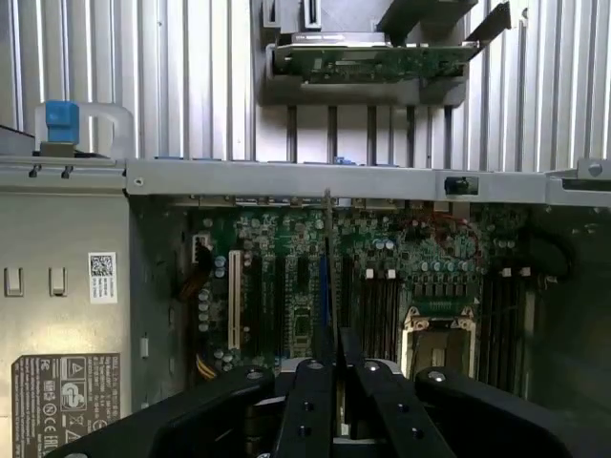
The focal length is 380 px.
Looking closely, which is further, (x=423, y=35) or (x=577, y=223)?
(x=423, y=35)

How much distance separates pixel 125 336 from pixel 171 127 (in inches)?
8.57

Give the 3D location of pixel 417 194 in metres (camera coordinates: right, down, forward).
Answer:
(0.060, -0.021, 0.201)

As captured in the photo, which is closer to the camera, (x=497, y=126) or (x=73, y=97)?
(x=73, y=97)

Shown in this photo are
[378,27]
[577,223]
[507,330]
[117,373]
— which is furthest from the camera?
[507,330]

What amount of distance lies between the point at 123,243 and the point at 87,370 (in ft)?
0.22

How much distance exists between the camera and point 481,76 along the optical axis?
1.263 feet

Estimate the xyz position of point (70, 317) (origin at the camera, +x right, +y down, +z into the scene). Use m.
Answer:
(-0.117, 0.042, 0.185)

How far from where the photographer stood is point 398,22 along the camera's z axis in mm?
329

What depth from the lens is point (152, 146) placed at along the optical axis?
1.128ft

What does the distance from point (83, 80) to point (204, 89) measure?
106 millimetres

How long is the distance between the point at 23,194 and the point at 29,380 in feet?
0.30

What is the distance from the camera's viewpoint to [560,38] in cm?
39.7

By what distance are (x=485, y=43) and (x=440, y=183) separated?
14.9 cm

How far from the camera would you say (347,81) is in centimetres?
33.5

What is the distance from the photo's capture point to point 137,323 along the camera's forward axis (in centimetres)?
20.5

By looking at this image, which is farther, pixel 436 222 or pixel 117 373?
pixel 436 222

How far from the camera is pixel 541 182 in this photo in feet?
0.69

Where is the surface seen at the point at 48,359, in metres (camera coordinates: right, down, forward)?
(-0.128, 0.063, 0.185)

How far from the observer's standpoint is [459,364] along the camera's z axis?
374 mm

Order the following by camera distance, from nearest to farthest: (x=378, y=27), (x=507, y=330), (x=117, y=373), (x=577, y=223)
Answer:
(x=117, y=373), (x=577, y=223), (x=378, y=27), (x=507, y=330)

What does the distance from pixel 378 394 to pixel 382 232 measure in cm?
27.5

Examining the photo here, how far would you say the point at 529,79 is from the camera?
15.51 inches
